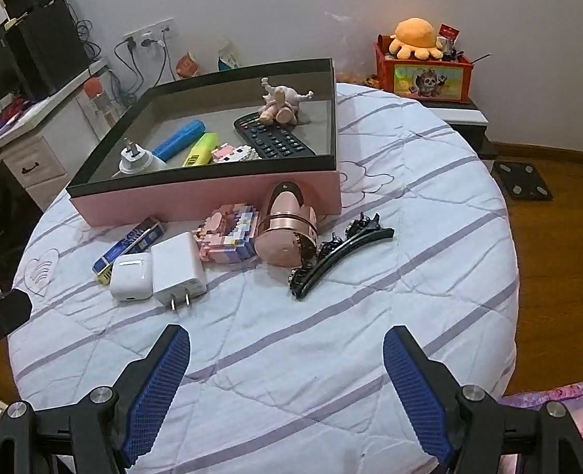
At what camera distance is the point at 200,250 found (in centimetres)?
25.5

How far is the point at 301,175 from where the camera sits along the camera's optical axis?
24.3 centimetres

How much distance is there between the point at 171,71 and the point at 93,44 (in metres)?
0.428

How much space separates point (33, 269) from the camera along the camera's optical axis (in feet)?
0.941

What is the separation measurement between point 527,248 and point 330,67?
1083mm

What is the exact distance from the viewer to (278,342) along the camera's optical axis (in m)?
0.202

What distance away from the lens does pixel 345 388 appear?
174 millimetres

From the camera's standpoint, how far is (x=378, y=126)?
0.347 metres

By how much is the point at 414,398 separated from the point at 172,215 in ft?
0.877

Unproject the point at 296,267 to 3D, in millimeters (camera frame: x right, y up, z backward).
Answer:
(4, -23, -242)

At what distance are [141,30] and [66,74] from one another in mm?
356

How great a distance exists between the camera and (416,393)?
82 mm

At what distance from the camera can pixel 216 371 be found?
0.194 metres

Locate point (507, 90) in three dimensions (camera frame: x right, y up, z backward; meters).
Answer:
(0.965, 0.662, -1.078)

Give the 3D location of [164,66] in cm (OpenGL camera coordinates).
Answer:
(-53.7, 73.1, -114.9)

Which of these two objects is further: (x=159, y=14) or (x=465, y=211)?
(x=159, y=14)

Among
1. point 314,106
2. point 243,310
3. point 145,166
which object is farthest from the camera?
point 314,106

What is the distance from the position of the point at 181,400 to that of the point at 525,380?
0.985 m

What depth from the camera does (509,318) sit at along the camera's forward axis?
0.188m

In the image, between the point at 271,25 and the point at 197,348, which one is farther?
the point at 271,25

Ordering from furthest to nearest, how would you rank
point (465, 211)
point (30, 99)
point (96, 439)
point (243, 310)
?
point (30, 99) → point (465, 211) → point (243, 310) → point (96, 439)

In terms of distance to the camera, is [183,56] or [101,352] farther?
[183,56]

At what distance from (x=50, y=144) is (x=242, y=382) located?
113.2cm
